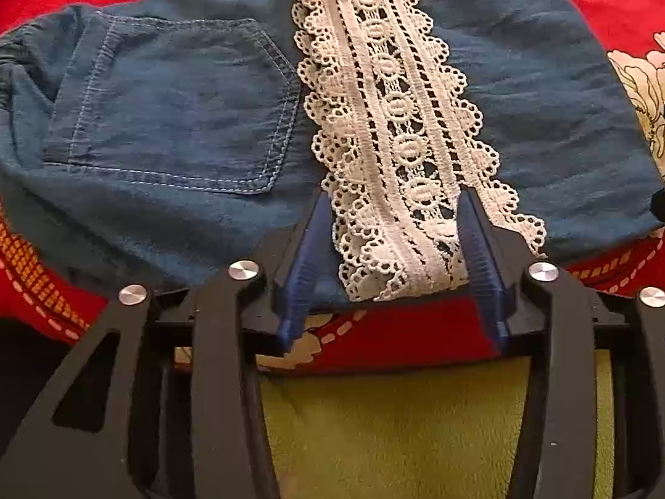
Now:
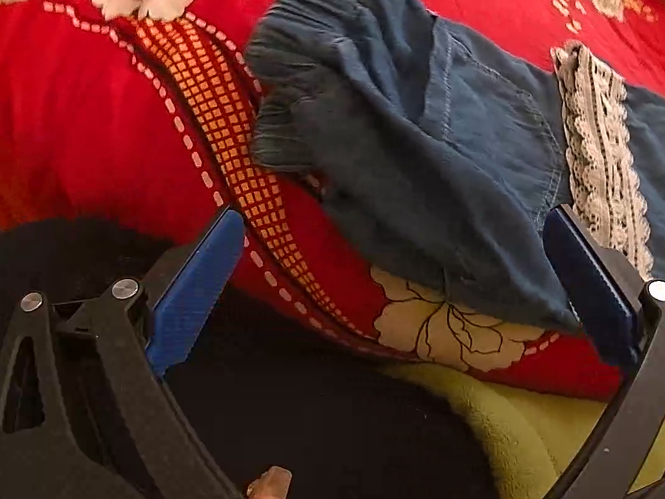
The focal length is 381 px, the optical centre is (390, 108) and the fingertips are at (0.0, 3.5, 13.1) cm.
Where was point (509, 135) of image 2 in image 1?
[217, 86]
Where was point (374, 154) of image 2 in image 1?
[25, 204]
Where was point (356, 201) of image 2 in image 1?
[42, 253]
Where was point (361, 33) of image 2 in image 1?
[12, 94]
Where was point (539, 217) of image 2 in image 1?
[262, 171]
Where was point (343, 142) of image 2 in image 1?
[13, 202]
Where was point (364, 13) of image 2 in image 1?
[14, 71]
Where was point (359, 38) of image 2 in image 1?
[11, 100]
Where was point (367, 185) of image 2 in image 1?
[36, 238]
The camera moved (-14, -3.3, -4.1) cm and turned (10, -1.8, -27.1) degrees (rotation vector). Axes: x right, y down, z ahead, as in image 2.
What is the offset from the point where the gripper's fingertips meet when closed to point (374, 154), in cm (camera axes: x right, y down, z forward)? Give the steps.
Same point in image 1: (25, 204)
Lens distortion: too large to triangulate
Depth ≈ 13.7 cm
Right of the camera = (x − centre x) × depth / focal length = (374 − 390) × 13.7 / 381 = -0.6 cm
Down from the camera = (y − centre y) × depth / focal length = (154 − 108) × 13.7 / 381 = 1.7 cm
Offset = (right, down, depth) − fingertips = (-0.6, 1.7, 13.7) − (0.0, 3.5, 13.1) = (-0.6, -1.8, 0.6) cm
Between the fingers? maybe
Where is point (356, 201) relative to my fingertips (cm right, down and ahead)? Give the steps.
Same point in image 1: (42, 253)
Lens distortion: too large to triangulate
Depth ≈ 14.0 cm
Right of the camera = (x − centre x) × depth / focal length = (356 − 390) × 14.0 / 381 = -1.2 cm
Down from the camera = (y − centre y) × depth / focal length = (201 − 108) × 14.0 / 381 = 3.4 cm
Offset = (right, down, depth) − fingertips = (-1.2, 3.4, 14.0) − (0.0, 3.5, 13.1) = (-1.2, -0.1, 0.9) cm
Between the fingers? maybe
